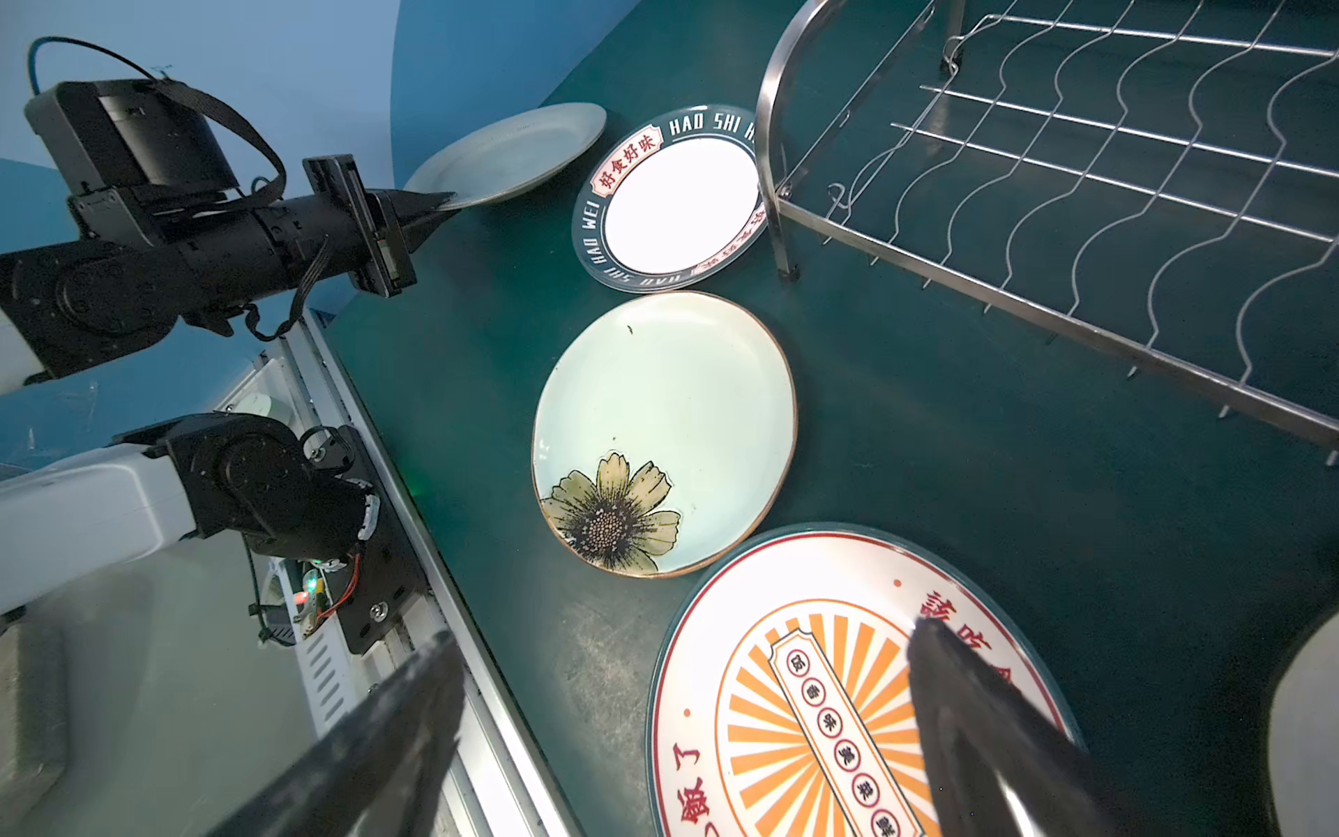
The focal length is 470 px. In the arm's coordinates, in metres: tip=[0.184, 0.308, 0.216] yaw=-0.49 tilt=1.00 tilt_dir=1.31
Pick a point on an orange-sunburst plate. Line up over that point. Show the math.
Orange-sunburst plate: pixel (818, 696)
Going straight down, the gripper lands at: (788, 664)
Gap right in the picture ≈ 0.014 m
Gap up in the picture ≈ -0.014 m
Picture right, in the arm's axes = (cos(yaw), sin(yaw)) = (cos(-0.49), sin(-0.49)) = (0.882, -0.471)
Picture up, in the arm's axes = (-sin(yaw), cos(yaw)) = (0.471, 0.882)
Move = gap right × picture right + gap up × picture up = 0.014 × (0.882, -0.471) + (-0.014) × (0.471, 0.882) = (0.006, -0.019) m
New position = tip + move = (0.184, 0.308) + (0.006, -0.019) = (0.190, 0.289) m
Length of the move = √(0.006² + (-0.019)²) = 0.01992 m
Lined up before the move (within 0.02 m)? 0.01992 < 0.02, so yes
